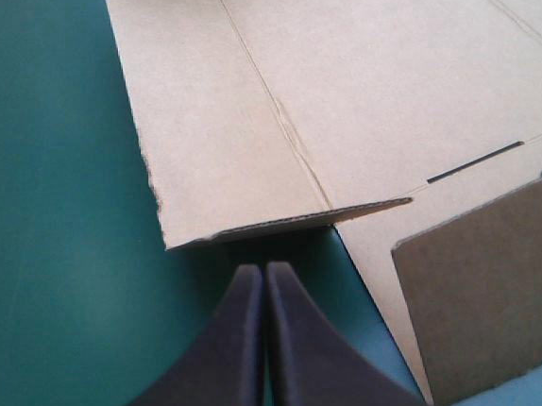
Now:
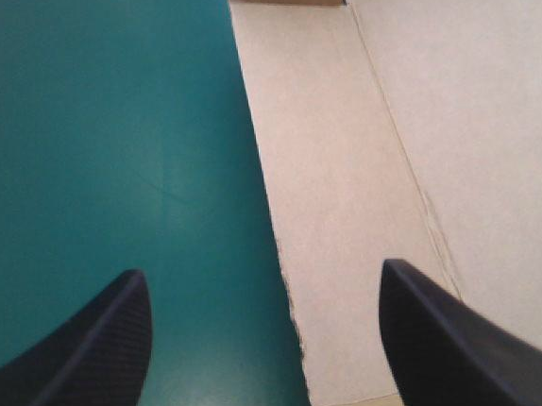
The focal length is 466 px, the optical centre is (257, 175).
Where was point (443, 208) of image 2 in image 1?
[292, 107]
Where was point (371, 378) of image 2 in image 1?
[225, 222]
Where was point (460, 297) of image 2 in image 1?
[309, 167]
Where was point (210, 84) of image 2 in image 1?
[91, 54]
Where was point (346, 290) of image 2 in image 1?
[202, 163]
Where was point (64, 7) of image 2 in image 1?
out of view
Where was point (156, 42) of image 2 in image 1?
[42, 31]
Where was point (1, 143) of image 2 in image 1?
out of view
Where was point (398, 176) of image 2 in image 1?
[255, 91]
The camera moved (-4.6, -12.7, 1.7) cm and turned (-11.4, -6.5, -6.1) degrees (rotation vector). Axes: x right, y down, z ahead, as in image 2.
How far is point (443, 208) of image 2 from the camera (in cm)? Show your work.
Same point in image 1: (292, 107)
Lens distortion: small
Without the rotation = (292, 107) rotated by (11.4, 6.5, 6.1) degrees = (362, 14)
Parallax in y = 14 − 208 = -194 px
Pixels from centre = 14 − 175 = -161 px
Depth = (focal length × move down − pixels from centre × move ahead) / parallax = (466 × (-12.7) − (-161) × 1.7) / (-194) = (-5918.2 − (-273.7)) / (-194) = -5644.5 / (-194) = 29.1 cm
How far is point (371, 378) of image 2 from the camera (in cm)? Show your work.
Same point in image 1: (225, 222)
Lens distortion: small
Without the rotation = (225, 222) rotated by (11.4, 6.5, 6.1) degrees = (278, 128)
Parallax in y = 128 − 378 = -250 px
Pixels from centre = 128 − 175 = -47 px
Depth = (focal length × move down − pixels from centre × move ahead) / parallax = (466 × (-12.7) − (-47) × 1.7) / (-250) = (-5918.2 − (-79.9)) / (-250) = -5838.3 / (-250) = 23.4 cm
